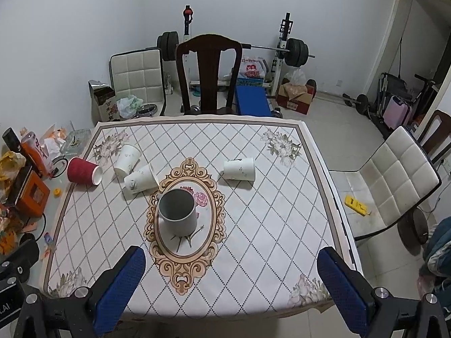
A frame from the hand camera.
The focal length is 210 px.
<question>So the gripper opens to 70 mm. Is the white paper cup at (238, 169) too wide for it?</question>
<answer>No</answer>
<question>Seen from the wrist camera, is moving the white paper cup at (238, 169) toward the red cup at (84, 172) a move to the right or to the left?</question>
<answer>left</answer>
<question>Consider the white paper cup at (238, 169). Is the white mug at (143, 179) to its right or its left in the image?</question>
<answer>left</answer>
